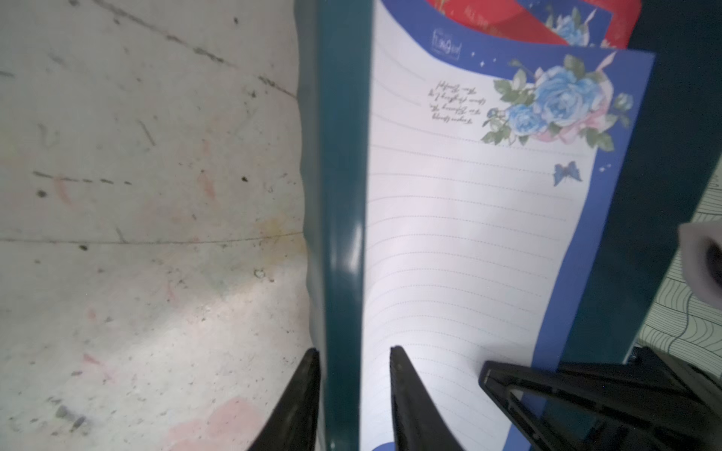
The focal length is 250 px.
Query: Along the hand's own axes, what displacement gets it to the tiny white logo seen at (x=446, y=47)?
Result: Move 3.7 cm right, 10.0 cm up and 5.8 cm forward.
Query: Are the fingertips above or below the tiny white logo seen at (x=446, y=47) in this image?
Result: The fingertips appear below the tiny white logo seen at (x=446, y=47) in the image.
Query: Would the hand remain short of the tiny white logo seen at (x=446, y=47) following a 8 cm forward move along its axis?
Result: no
